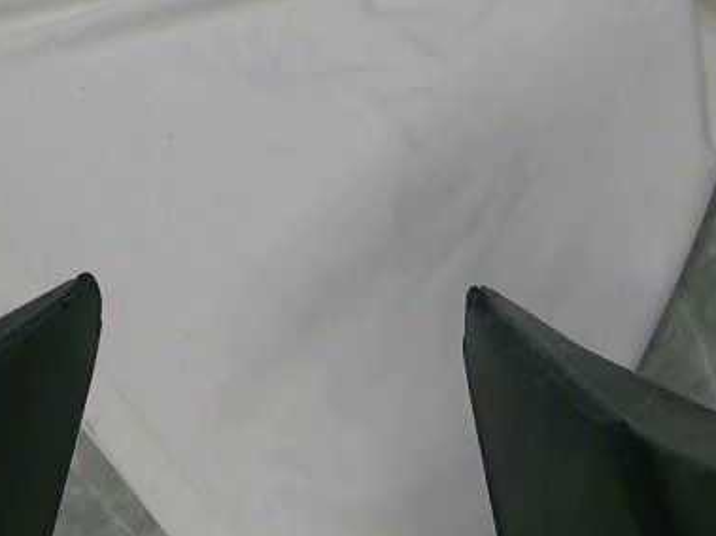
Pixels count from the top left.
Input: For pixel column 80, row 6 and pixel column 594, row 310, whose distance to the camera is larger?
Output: Pixel column 80, row 6
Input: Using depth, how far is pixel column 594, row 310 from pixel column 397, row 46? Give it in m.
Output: 0.161 metres
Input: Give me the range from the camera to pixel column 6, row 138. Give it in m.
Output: 0.400 metres
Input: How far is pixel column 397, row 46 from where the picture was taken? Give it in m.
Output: 0.367 metres
